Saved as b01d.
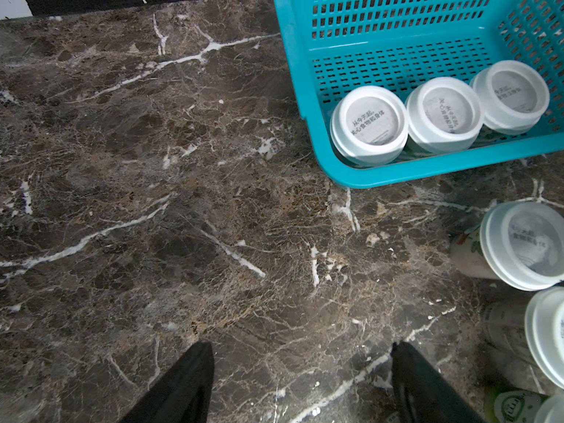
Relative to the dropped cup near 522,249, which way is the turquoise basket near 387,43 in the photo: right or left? Left.
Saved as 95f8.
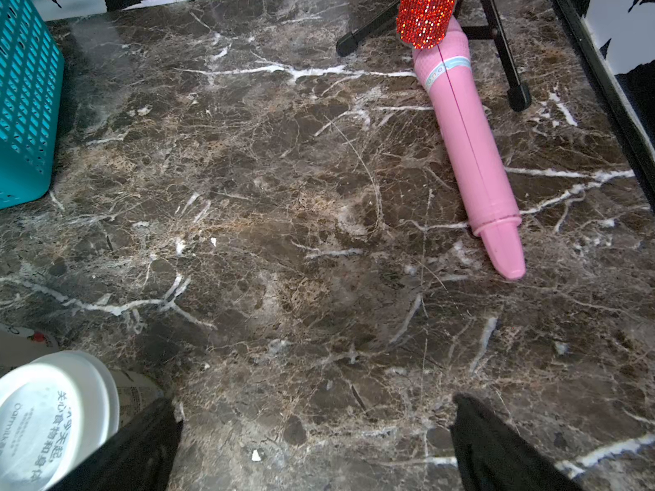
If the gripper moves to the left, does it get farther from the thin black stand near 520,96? Yes.
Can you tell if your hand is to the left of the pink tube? Yes.
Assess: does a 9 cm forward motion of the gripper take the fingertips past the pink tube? No.
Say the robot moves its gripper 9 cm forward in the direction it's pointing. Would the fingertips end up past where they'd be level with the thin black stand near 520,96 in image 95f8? No.
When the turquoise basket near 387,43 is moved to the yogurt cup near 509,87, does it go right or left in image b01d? Right.
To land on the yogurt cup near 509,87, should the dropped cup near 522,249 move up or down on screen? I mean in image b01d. Up.
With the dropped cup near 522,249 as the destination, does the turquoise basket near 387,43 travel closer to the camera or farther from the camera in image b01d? Closer.
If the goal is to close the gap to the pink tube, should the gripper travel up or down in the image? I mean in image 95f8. Up.
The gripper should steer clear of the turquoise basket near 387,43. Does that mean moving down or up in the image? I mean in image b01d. Down.
